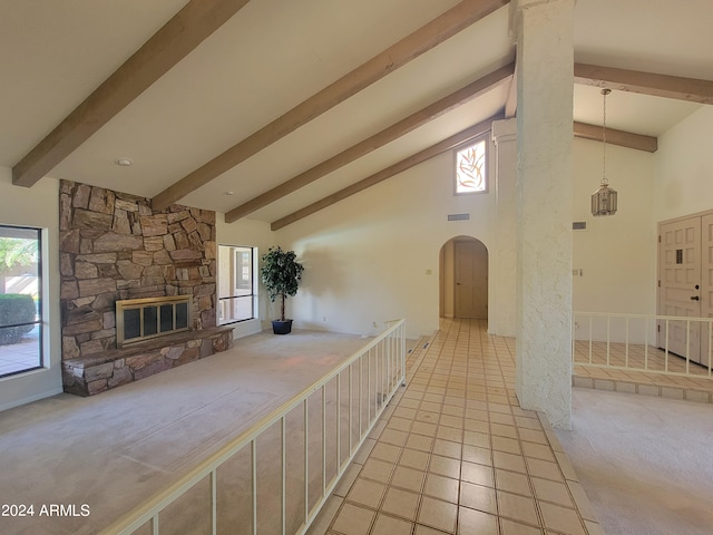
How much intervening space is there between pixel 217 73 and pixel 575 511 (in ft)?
13.5

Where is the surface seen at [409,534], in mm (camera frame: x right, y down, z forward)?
(262, 1319, 1479)

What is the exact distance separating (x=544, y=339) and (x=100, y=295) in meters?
5.34

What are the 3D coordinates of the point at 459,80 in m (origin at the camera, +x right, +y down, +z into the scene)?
(1.35, -2.45, 3.93)

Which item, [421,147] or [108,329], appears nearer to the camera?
[108,329]

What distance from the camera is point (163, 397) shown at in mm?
3602

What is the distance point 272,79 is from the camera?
119 inches

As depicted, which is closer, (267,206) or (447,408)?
(447,408)

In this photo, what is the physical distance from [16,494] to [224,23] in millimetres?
3708

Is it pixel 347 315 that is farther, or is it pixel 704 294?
pixel 347 315

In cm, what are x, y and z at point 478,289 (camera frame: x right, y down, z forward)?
(303, 54, 742)

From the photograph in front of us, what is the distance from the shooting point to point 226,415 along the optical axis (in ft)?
10.5

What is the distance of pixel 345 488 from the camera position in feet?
5.80

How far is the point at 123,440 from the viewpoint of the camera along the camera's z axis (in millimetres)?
2715

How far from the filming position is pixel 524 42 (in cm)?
258

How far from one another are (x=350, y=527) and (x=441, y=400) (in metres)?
1.56

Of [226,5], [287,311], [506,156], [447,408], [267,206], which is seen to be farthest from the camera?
[287,311]

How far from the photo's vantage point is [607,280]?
503 centimetres

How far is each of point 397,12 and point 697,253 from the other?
15.7 ft

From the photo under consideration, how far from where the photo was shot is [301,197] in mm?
6297

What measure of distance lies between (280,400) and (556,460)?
2.71 m

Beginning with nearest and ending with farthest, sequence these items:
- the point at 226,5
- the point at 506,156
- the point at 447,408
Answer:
the point at 226,5 → the point at 447,408 → the point at 506,156

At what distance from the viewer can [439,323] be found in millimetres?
6328
